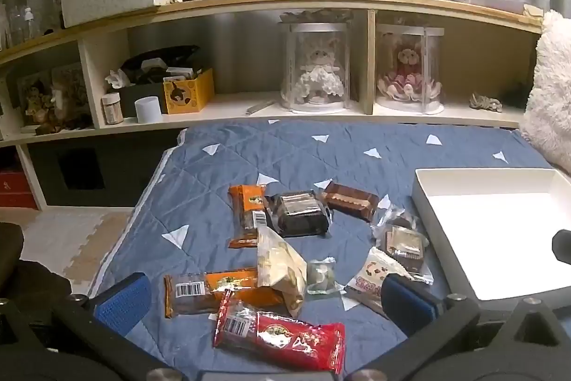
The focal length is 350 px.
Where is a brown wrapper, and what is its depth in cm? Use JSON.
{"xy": [356, 203], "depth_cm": 50.9}
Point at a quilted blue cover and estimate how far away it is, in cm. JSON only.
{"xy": [214, 158], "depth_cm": 64.1}
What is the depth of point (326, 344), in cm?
30.6
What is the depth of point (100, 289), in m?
0.390
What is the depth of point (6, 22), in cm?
75.6
